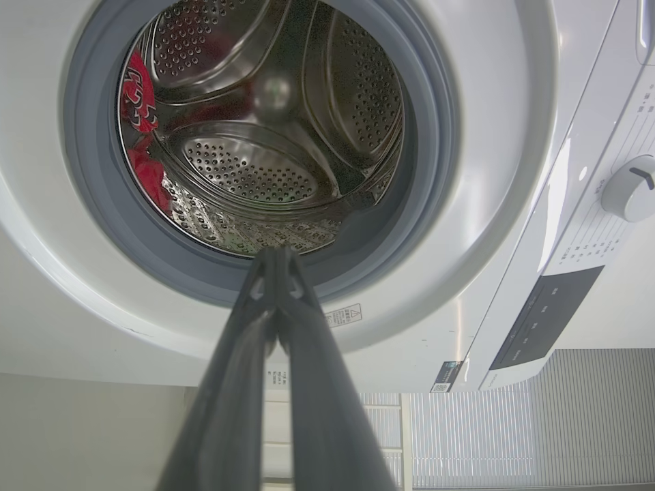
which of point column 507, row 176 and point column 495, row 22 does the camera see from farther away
point column 507, row 176
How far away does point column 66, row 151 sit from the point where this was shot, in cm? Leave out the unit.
27.1
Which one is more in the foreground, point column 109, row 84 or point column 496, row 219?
point column 109, row 84
